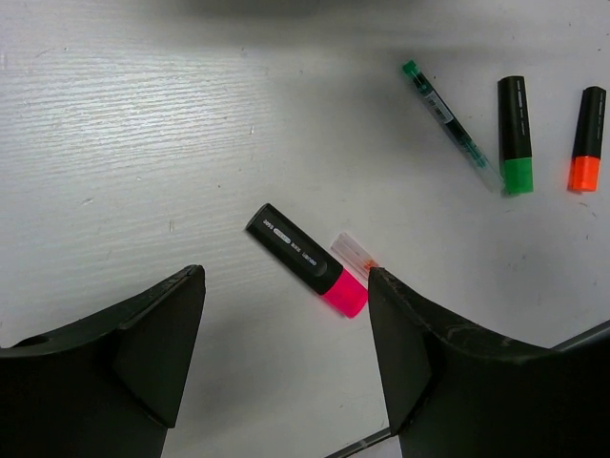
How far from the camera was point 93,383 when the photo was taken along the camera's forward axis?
7.1cm

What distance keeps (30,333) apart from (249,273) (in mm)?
131

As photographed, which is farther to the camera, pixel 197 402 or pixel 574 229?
pixel 574 229

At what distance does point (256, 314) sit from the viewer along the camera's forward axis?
0.26 m

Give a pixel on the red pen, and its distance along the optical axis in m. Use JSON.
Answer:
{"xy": [351, 250], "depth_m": 0.285}

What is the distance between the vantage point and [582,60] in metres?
0.38

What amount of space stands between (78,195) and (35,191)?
21mm

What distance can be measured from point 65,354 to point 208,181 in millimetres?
189

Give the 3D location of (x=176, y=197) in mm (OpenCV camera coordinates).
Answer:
(-77, -23, 237)

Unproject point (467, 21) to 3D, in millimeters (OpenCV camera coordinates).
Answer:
(145, -181, 317)

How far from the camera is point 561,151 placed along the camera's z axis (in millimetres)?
376

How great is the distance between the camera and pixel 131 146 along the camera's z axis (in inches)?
8.83

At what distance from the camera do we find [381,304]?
0.12m

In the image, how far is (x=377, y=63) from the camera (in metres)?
0.29

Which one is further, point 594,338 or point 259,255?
point 594,338

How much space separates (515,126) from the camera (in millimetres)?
331

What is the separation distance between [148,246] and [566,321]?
1.393ft

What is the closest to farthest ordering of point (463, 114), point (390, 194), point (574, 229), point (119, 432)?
point (119, 432), point (390, 194), point (463, 114), point (574, 229)

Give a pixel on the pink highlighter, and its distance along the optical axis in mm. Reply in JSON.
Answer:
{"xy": [306, 260], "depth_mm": 259}
